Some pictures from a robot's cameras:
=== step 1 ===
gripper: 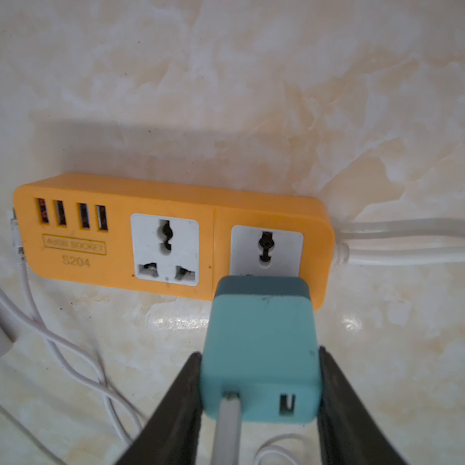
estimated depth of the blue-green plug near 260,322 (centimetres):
9.4
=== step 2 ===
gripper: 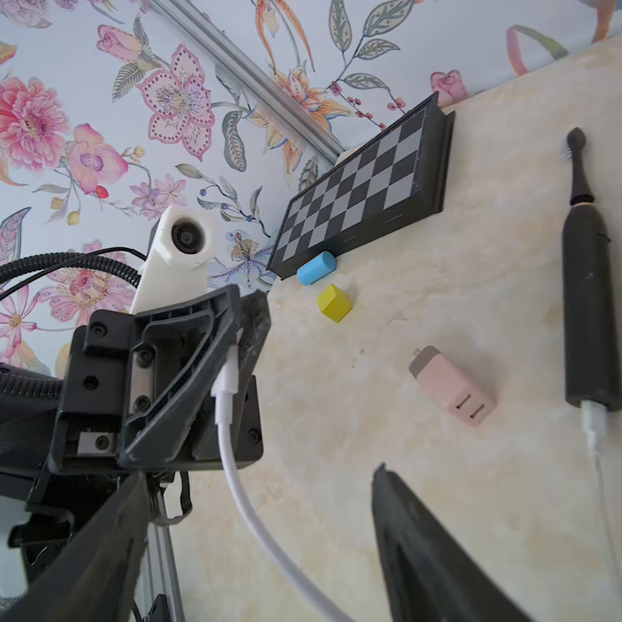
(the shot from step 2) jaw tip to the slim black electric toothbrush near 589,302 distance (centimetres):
24.0
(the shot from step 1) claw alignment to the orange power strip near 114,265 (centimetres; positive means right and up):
(-7.4, 1.1)
